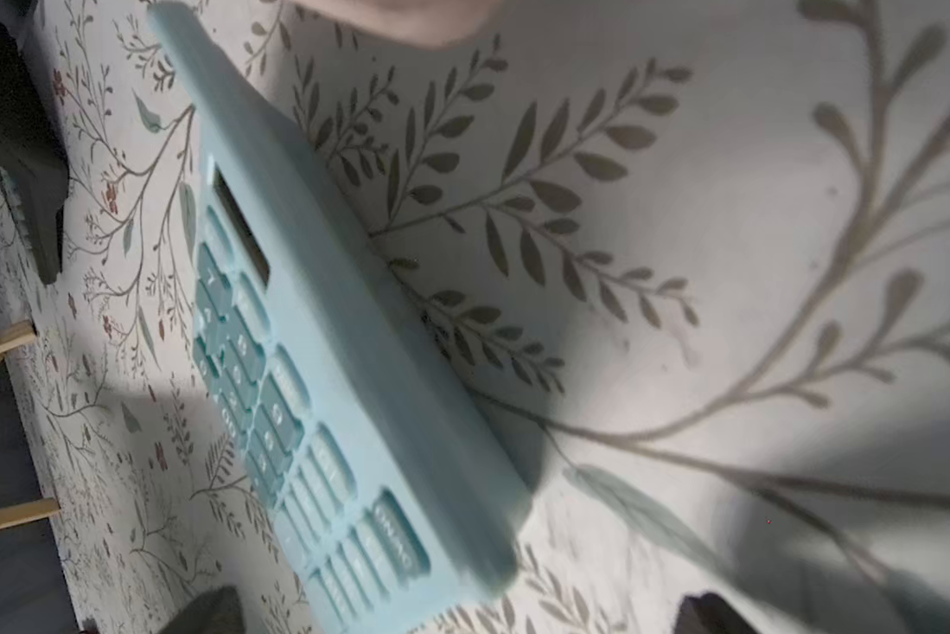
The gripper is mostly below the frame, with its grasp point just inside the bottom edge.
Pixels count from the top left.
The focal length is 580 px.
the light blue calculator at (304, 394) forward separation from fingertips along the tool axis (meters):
0.047
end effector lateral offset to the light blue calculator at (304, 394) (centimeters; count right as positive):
-3.7
